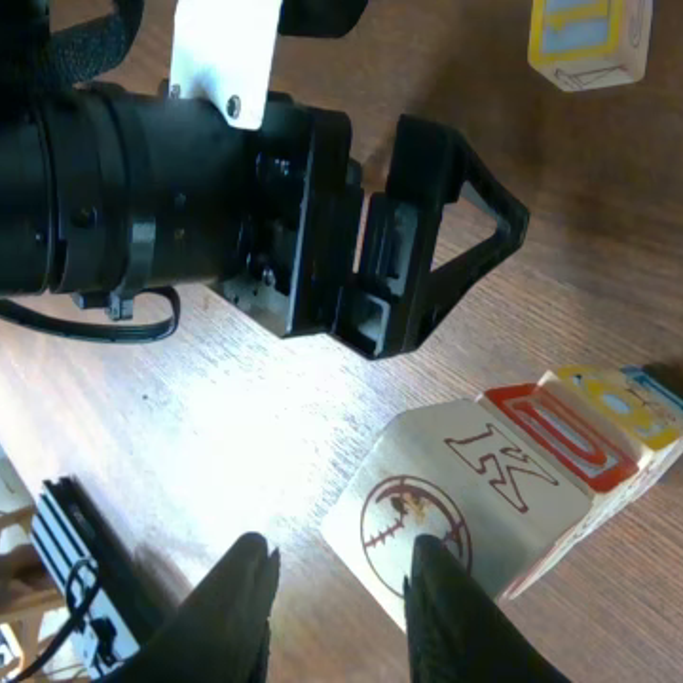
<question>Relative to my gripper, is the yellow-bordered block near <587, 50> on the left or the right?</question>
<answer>I'm going with right.</answer>
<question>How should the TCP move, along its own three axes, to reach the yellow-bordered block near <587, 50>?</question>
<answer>Move 7.9 cm to the right, 7.4 cm up and 14.8 cm forward.</answer>
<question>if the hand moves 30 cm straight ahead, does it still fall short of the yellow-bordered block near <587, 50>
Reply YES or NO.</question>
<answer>NO</answer>
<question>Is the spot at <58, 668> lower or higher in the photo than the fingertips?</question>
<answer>The spot at <58, 668> is lower in the photo.</answer>
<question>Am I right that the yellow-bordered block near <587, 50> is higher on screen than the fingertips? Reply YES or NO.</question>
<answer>YES.</answer>
